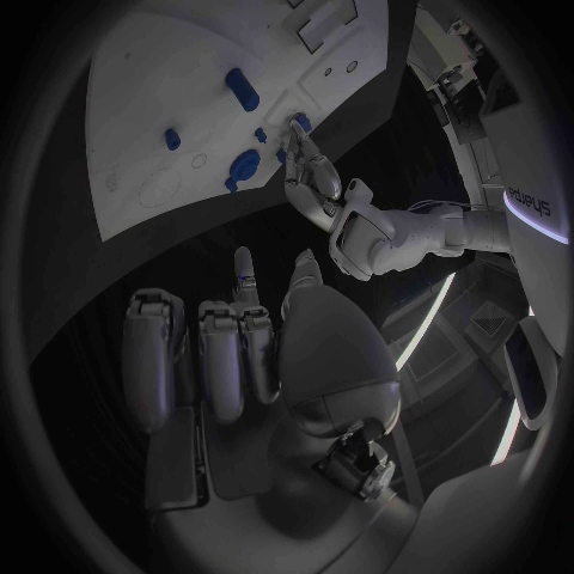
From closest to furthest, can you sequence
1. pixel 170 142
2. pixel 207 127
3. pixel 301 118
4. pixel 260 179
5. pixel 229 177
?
pixel 170 142, pixel 207 127, pixel 301 118, pixel 229 177, pixel 260 179

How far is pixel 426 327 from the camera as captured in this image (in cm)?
121.5

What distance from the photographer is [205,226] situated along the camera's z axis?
0.390 m

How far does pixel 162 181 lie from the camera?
0.157 meters

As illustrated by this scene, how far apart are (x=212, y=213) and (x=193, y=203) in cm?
9.8

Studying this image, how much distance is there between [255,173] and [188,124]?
9.38 inches

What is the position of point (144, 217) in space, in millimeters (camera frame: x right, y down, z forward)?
(-207, -83, 177)

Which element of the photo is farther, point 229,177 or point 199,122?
point 229,177

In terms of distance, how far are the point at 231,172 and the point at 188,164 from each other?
9.2 cm

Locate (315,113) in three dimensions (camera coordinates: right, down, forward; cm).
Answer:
(6.0, -26.4, 23.3)

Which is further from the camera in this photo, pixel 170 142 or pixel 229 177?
pixel 229 177

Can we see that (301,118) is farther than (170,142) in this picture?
Yes

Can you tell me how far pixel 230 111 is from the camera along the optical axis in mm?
131

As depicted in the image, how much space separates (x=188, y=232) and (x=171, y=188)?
0.174 meters

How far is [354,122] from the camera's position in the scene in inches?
14.24

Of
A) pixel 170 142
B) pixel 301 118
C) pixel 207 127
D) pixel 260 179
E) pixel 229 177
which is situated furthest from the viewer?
pixel 260 179

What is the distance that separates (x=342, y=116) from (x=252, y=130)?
0.877ft

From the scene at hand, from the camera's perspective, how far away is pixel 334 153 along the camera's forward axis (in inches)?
21.23

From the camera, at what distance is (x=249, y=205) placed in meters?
0.494

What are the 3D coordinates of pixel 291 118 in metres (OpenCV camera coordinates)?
(0.013, -0.224, 0.212)

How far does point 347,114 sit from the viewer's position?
11.78 inches

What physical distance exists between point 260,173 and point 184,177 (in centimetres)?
20.3

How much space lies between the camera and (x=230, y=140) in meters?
0.189
